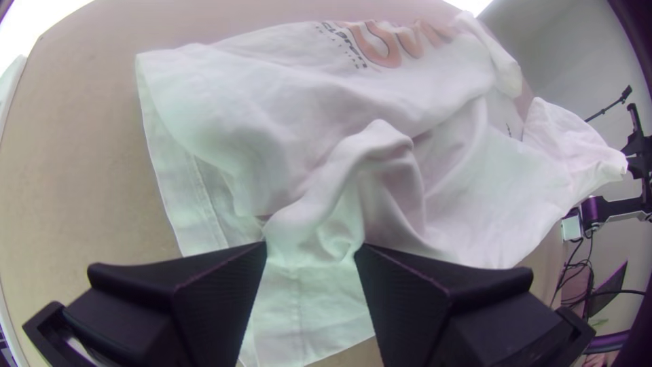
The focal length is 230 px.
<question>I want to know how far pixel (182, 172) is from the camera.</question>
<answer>0.133m</answer>
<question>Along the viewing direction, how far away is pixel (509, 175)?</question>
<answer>0.197m</answer>
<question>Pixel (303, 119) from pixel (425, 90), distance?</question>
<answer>0.134m</answer>
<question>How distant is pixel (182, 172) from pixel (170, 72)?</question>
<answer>0.065m</answer>
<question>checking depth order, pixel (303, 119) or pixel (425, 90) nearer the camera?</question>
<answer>Pixel (303, 119)</answer>
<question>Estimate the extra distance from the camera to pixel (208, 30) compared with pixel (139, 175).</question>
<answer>0.044m</answer>
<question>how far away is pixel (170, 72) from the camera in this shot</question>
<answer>0.113m</answer>
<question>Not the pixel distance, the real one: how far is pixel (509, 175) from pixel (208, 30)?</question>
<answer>0.352m</answer>
